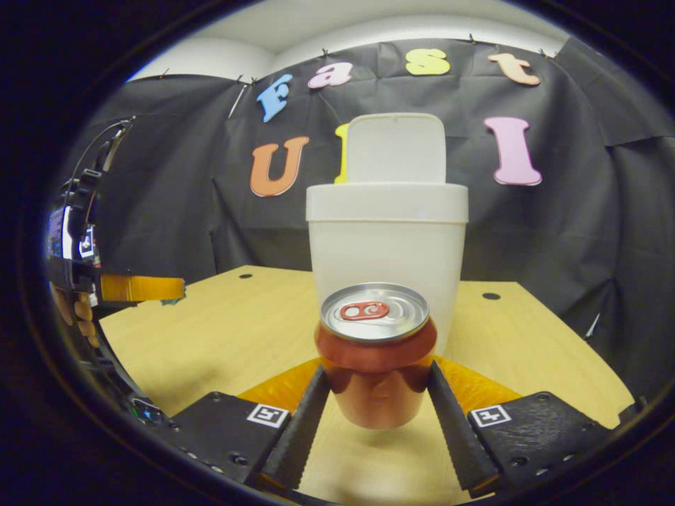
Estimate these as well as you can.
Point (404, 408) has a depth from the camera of 0.101 metres.
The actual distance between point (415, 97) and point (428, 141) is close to 0.539 metres.
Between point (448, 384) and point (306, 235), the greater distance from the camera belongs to point (306, 235).
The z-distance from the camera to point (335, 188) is 0.251 metres.
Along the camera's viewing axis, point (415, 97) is 0.638 metres out.
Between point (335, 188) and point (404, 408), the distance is 0.246 metres.
